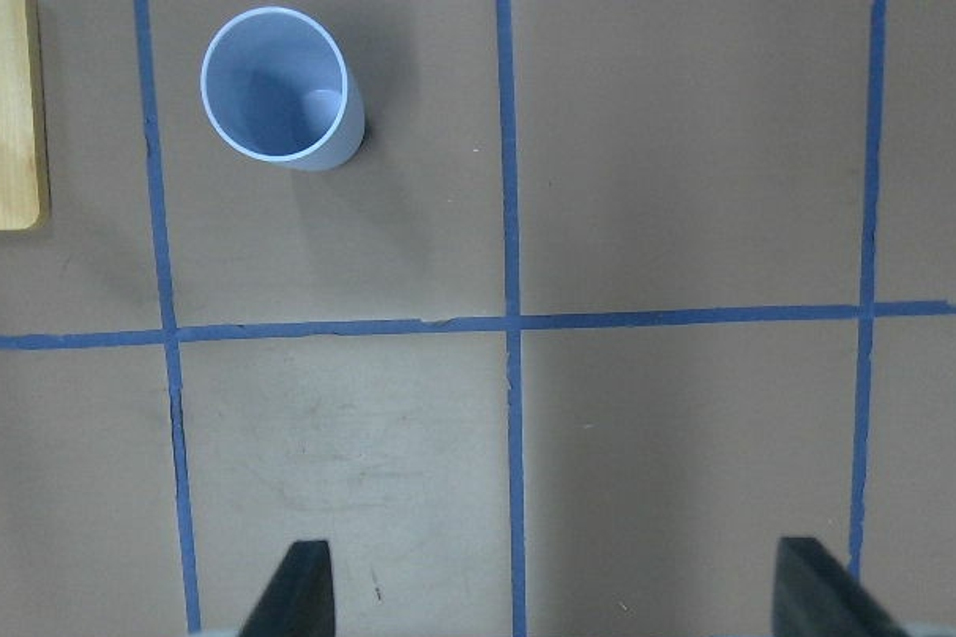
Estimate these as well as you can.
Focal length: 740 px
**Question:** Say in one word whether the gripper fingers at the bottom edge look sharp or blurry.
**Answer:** Blurry

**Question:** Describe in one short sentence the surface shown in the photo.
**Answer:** It is a flat grey surface marked with a grid of blue tape.

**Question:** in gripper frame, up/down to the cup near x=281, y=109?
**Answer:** Up by 14.2 cm.

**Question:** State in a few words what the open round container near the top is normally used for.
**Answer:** Holding drinks

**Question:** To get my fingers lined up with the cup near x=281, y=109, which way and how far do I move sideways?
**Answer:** Left by 16.0 cm.

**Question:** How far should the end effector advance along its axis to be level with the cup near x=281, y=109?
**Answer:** About 35.1 cm.

